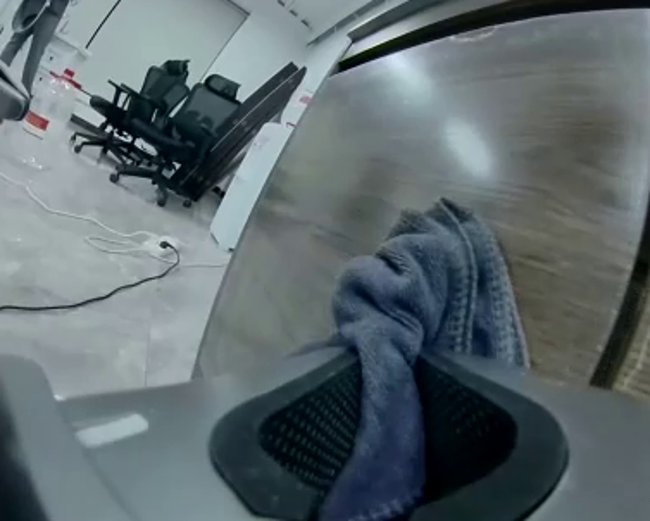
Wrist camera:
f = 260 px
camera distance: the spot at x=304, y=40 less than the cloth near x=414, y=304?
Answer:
nope
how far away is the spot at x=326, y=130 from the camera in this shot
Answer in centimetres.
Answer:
25.2 centimeters
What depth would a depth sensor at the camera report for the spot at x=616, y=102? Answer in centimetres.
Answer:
4.9 centimeters
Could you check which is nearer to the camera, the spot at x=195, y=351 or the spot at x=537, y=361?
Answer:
the spot at x=537, y=361
